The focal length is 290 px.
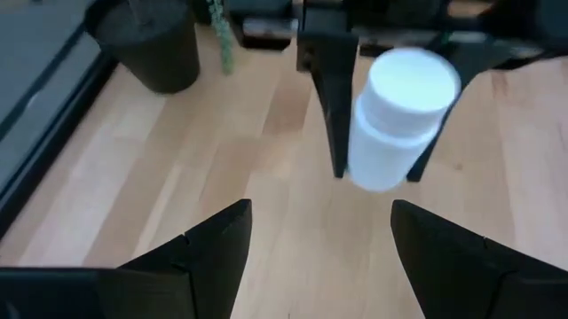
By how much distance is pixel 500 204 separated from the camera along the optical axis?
0.299 meters

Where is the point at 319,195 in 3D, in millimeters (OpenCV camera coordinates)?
(35, 35, 310)

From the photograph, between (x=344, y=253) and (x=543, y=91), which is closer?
(x=344, y=253)

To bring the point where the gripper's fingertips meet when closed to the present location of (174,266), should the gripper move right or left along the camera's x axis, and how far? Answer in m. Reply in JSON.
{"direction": "left", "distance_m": 0.033}

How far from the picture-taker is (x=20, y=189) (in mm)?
309

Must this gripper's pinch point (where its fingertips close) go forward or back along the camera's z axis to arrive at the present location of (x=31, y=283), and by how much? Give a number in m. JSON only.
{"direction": "back", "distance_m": 0.074}

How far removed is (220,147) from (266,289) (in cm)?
16.6

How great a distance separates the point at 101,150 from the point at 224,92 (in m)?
0.166

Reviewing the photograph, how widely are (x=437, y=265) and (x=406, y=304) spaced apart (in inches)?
8.66

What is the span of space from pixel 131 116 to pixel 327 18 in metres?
0.313

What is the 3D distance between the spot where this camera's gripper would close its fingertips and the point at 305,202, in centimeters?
19.8

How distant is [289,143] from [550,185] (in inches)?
11.30

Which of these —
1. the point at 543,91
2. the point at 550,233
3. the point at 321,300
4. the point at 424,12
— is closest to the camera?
the point at 424,12

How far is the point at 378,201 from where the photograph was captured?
304 mm

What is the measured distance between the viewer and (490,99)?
362 millimetres

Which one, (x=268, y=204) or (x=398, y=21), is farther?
(x=268, y=204)

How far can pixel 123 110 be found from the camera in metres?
0.371

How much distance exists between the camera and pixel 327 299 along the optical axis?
26.2 centimetres

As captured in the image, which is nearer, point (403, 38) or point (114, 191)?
point (403, 38)

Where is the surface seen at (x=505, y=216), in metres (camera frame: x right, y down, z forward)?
(0.225, 0.056, 0.293)

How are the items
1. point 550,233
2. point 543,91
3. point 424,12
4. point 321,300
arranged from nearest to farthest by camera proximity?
1. point 424,12
2. point 321,300
3. point 550,233
4. point 543,91

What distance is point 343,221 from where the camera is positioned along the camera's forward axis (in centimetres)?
29.6

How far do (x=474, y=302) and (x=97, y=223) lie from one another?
0.341 m

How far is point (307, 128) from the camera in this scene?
35.0cm

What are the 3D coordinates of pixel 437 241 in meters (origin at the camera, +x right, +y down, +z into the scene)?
(0.039, 0.020, 0.074)

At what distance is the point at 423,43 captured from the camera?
16.4cm

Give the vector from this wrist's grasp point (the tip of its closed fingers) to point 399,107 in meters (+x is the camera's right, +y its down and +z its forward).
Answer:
(0.033, -0.040, 0.000)
